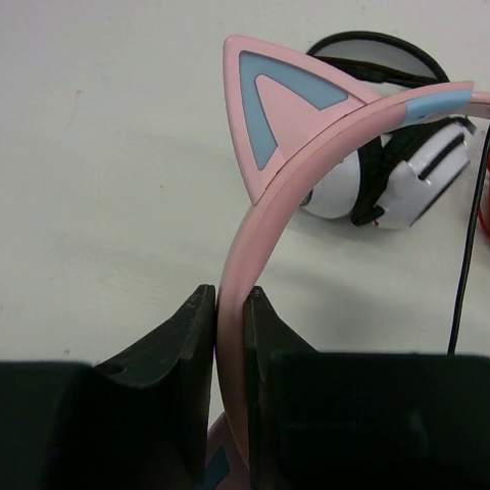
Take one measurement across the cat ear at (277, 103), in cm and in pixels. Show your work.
Real span ≈ 4.3 cm
Endpoints: (224, 42), (309, 141)
Span in pixels = sqrt((309 - 224)^2 + (141 - 42)^2) = 130 px
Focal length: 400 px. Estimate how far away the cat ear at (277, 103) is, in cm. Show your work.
Distance = focal length * real span / span in pixels = 400 * 4.3 / 130 = 13.2 cm
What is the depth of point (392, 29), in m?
0.424
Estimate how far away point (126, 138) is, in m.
0.355
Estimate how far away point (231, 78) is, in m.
0.131
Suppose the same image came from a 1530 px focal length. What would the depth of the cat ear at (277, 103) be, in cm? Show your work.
Distance = focal length * real span / span in pixels = 1530 * 4.3 / 130 = 50.6 cm
